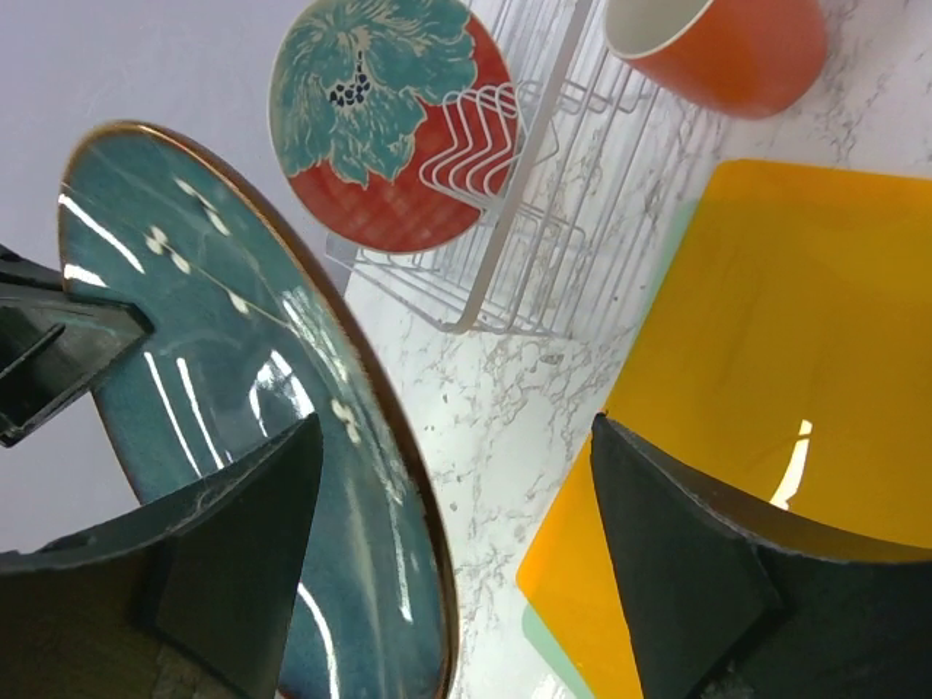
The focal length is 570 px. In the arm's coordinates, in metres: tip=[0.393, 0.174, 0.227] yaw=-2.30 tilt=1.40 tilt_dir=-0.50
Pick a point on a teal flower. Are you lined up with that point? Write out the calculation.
Teal flower: at (360, 66)
Spot straight below the gripper: (456, 430)
Offset right in the image ≈ -0.192 m
Offset up in the image ≈ 0.356 m
Image right, in the arm's axes = (cos(yaw), sin(yaw)) = (cos(-2.30), sin(-2.30)) = (-0.666, -0.746)
Image up, in the arm's axes = (-sin(yaw), cos(yaw)) = (0.746, -0.666)
Move = offset right · image right + offset up · image up = -0.192 · (-0.666, -0.746) + 0.356 · (0.746, -0.666) = (0.393, -0.094) m
Goal = tip + move = (0.393, 0.174) + (0.393, -0.094) = (0.786, 0.080) m
Distance to move = √(0.393² + (-0.094)²) = 0.404 m
Lined up (within 0.02 m)? 0.404 ≥ 0.02, so no
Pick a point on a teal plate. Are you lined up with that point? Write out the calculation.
Teal plate: at (254, 348)
Spot straight below the gripper: (456, 430)
Offset right in the image ≈ -0.053 m
Offset up in the image ≈ 0.032 m
Image right, in the arm's axes = (cos(yaw), sin(yaw)) = (cos(-2.30), sin(-2.30)) = (-0.666, -0.746)
Image up, in the arm's axes = (-sin(yaw), cos(yaw)) = (0.746, -0.666)
Move = offset right · image right + offset up · image up = -0.053 · (-0.666, -0.746) + 0.032 · (0.746, -0.666) = (0.059, 0.018) m
Goal = tip + move = (0.393, 0.174) + (0.059, 0.018) = (0.452, 0.192) m
Distance to move = √(0.059² + 0.018²) = 0.062 m
Lined up (within 0.02 m)? 0.062 ≥ 0.02, so no
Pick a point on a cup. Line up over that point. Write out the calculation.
Cup: at (739, 57)
Spot straight below the gripper: (456, 430)
Offset right in the image ≈ 0.044 m
Offset up in the image ≈ 0.200 m
Image right, in the arm's axes = (cos(yaw), sin(yaw)) = (cos(-2.30), sin(-2.30)) = (-0.666, -0.746)
Image up, in the arm's axes = (-sin(yaw), cos(yaw)) = (0.746, -0.666)
Move = offset right · image right + offset up · image up = 0.044 · (-0.666, -0.746) + 0.200 · (0.746, -0.666) = (0.120, -0.166) m
Goal = tip + move = (0.393, 0.174) + (0.120, -0.166) = (0.513, 0.008) m
Distance to move = √(0.120² + (-0.166)²) = 0.205 m
Lined up before moving (within 0.02 m)? 0.205 ≥ 0.02, so no
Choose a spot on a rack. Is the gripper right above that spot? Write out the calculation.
Rack: at (606, 149)
Spot straight below the gripper: (456, 430)
Offset right in the image ≈ -0.085 m (measured parallel to the ground, though from here the point appears right of the landing spot)
Offset up in the image ≈ 0.278 m
Image right, in the arm's axes = (cos(yaw), sin(yaw)) = (cos(-2.30), sin(-2.30)) = (-0.666, -0.746)
Image up, in the arm's axes = (-sin(yaw), cos(yaw)) = (0.746, -0.666)
Move = offset right · image right + offset up · image up = -0.085 · (-0.666, -0.746) + 0.278 · (0.746, -0.666) = (0.264, -0.122) m
Goal = tip + move = (0.393, 0.174) + (0.264, -0.122) = (0.657, 0.052) m
Distance to move = √(0.264² + (-0.122)²) = 0.291 m
Lined up (within 0.02 m)? 0.291 ≥ 0.02, so no
